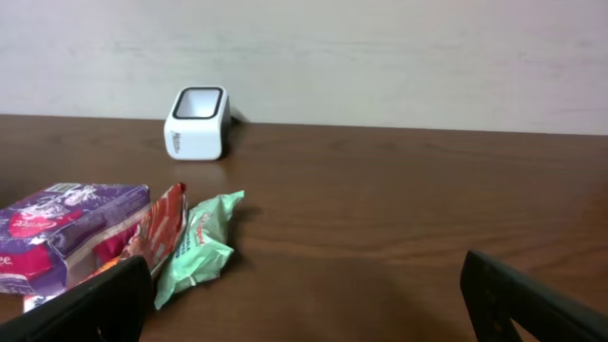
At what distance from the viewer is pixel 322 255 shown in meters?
0.314

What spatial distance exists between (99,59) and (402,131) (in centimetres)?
58.5

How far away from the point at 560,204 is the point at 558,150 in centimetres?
17.6

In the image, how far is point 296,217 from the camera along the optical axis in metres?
0.366

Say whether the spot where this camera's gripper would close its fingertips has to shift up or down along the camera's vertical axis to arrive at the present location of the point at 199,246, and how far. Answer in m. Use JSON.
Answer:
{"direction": "down", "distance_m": 0.031}

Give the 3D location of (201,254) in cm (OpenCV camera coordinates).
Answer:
(-8.5, 7.2, 26.4)

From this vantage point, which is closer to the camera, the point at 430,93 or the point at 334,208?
the point at 334,208

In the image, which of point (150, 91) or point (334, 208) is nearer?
point (334, 208)

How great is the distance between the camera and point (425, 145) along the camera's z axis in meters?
0.519

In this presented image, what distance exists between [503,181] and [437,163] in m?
0.089

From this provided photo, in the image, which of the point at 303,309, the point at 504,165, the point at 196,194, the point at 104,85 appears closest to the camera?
the point at 303,309

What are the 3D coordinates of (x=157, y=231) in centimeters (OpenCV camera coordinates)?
(-13.4, 5.7, 28.6)

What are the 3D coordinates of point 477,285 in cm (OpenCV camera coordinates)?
(5.0, 3.3, 8.8)

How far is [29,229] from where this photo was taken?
9.59 inches

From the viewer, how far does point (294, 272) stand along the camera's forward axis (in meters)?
0.296

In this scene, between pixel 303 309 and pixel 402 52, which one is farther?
pixel 402 52

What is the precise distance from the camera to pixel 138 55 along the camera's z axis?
0.566 meters

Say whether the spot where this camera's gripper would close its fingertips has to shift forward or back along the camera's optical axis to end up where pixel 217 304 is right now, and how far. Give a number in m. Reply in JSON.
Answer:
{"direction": "forward", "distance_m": 0.172}

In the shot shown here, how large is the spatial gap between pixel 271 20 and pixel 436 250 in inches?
16.98

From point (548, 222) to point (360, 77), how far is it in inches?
13.67

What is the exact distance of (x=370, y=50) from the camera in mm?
521

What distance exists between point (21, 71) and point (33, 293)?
0.581 m

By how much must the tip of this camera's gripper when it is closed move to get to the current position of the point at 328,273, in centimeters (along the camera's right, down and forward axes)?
(2.6, 6.4, 20.0)

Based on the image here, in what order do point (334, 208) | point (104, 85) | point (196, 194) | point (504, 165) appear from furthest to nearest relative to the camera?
1. point (104, 85)
2. point (504, 165)
3. point (196, 194)
4. point (334, 208)

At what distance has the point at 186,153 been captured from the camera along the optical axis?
472 mm

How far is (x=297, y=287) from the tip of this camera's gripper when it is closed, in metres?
0.200

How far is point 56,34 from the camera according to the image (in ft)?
1.847
